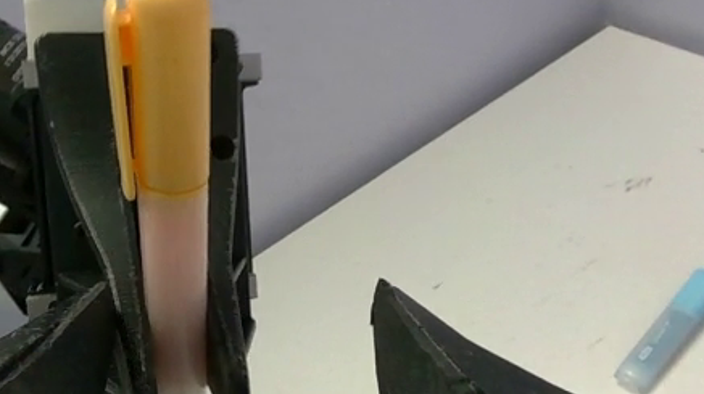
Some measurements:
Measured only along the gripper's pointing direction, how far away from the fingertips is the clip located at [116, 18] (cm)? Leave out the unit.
1.8
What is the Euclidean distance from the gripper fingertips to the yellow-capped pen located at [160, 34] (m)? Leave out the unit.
0.066
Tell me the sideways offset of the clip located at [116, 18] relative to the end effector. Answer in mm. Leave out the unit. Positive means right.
-21
